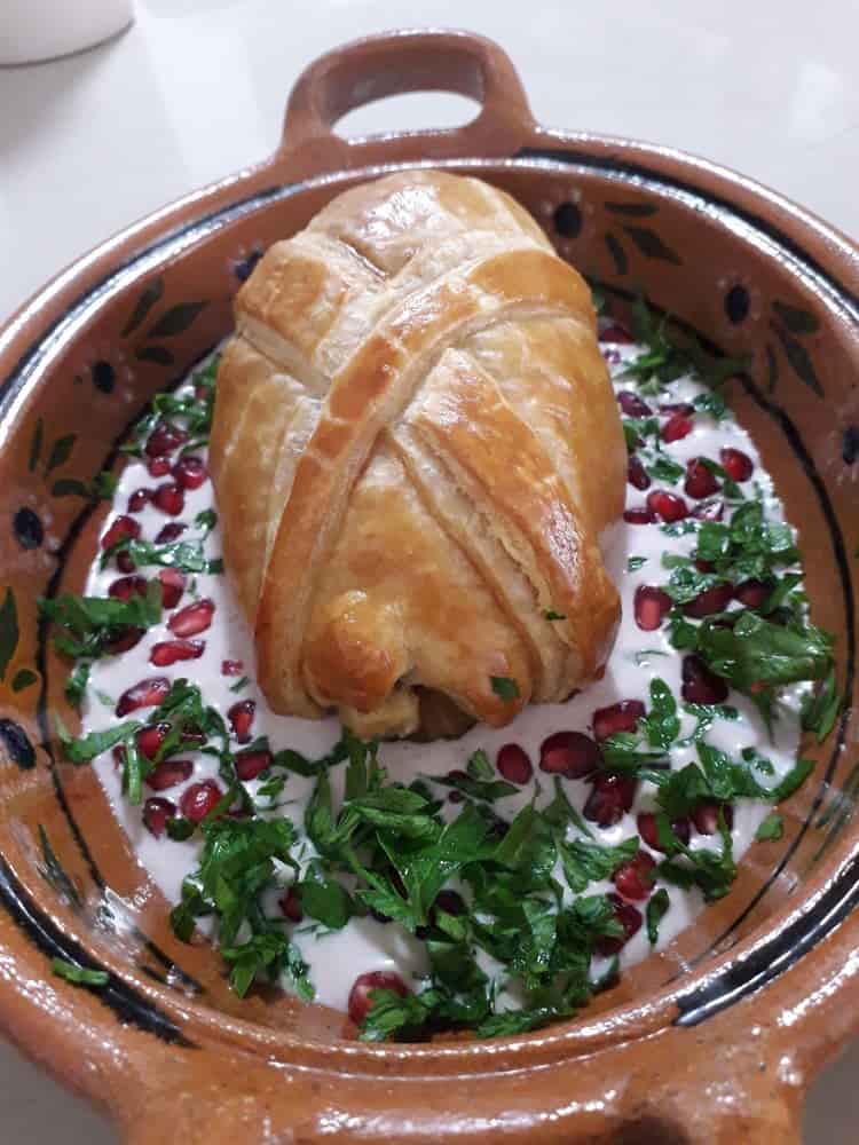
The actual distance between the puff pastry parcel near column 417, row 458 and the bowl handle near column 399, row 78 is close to 6.0 inches.
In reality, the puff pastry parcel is 3.6 inches wide.
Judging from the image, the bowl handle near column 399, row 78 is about 2.7 inches long.
